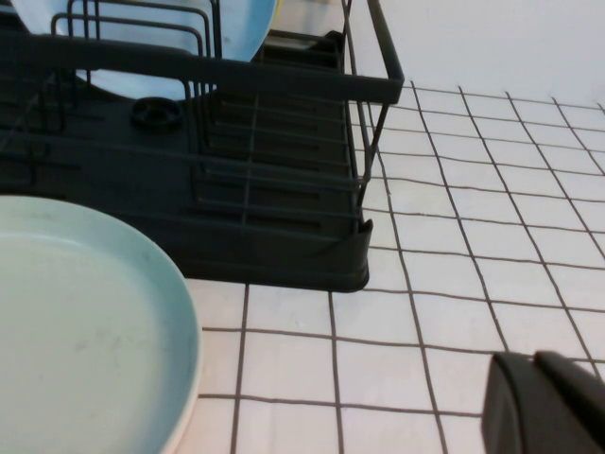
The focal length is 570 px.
The surface at (97,330) is at a depth of 28 centimetres.
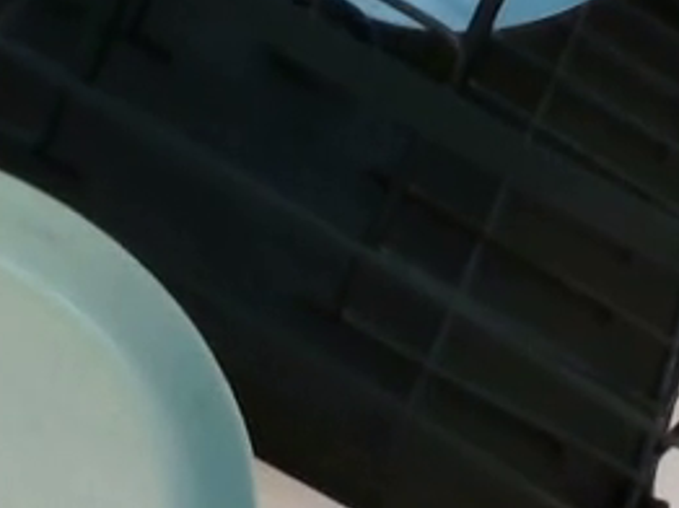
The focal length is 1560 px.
The surface at (304,172) is at a depth of 49 centimetres.
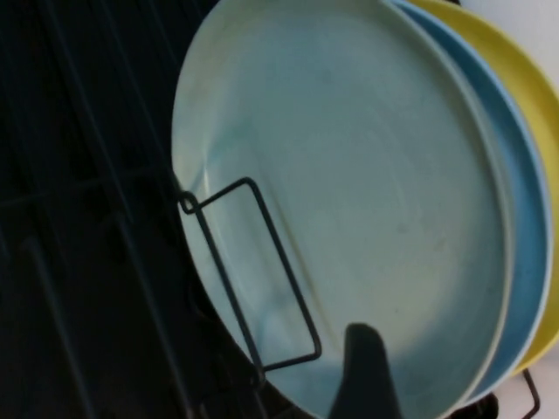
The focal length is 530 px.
The surface at (100,239) is at a depth of 30 centimetres.
